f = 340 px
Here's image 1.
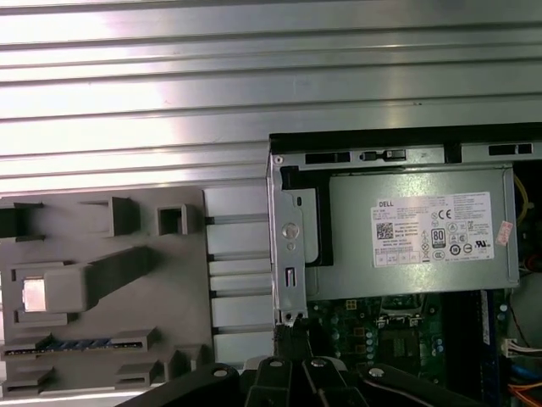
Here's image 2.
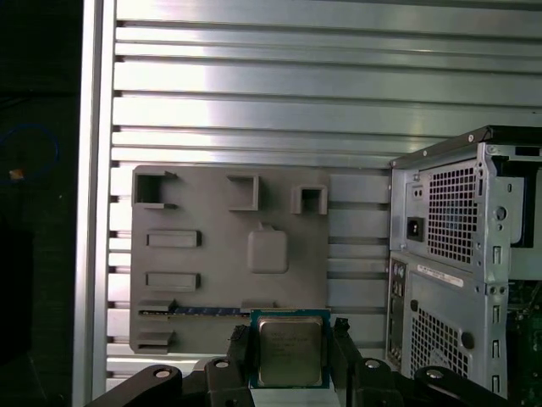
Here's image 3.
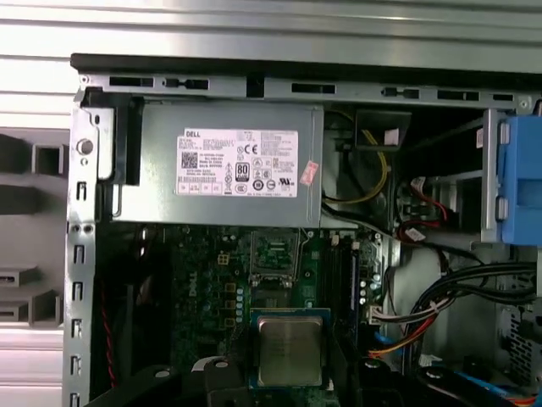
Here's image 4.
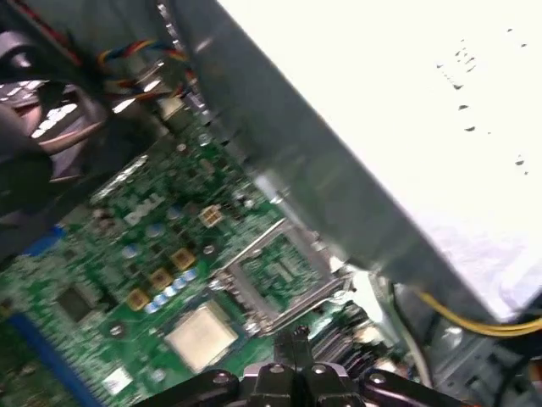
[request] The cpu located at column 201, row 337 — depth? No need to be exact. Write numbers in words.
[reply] eight inches
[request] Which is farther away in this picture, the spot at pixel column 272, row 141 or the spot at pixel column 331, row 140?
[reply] the spot at pixel column 272, row 141
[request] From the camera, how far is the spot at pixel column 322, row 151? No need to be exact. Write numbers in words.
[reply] four inches
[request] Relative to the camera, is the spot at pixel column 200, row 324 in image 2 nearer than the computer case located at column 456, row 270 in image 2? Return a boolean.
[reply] false
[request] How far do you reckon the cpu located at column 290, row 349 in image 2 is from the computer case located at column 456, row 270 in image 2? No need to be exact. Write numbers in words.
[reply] seven inches
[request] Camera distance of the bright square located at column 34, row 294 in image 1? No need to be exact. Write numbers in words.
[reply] thirteen inches
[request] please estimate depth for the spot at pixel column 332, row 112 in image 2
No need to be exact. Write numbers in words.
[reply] fifteen inches
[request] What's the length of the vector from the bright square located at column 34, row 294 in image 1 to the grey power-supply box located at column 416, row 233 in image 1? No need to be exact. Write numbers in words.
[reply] fourteen inches
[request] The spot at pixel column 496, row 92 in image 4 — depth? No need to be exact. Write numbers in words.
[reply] three inches
